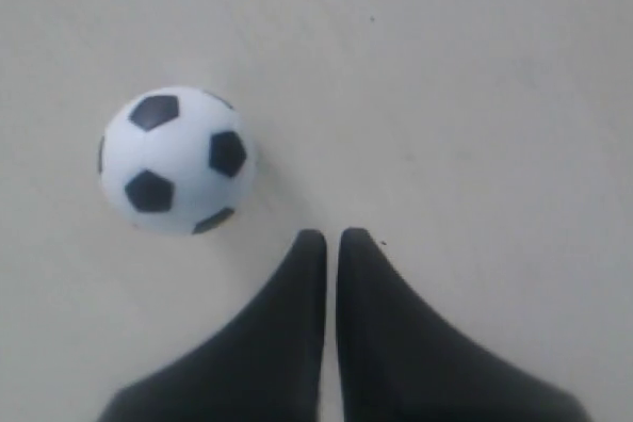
Tell me the horizontal and vertical moves to align the end effector with the soccer ball near <176, 150>.
1. left: 3 cm, then up: 4 cm
2. left: 3 cm, then down: 4 cm
3. right: 3 cm, then down: 4 cm
4. right: 3 cm, then up: 4 cm

1. left: 3 cm, then up: 4 cm

What is the distance between the camera and the soccer ball near <176, 150>?
1. 21 cm
2. 11 cm
3. 41 cm

2. 11 cm

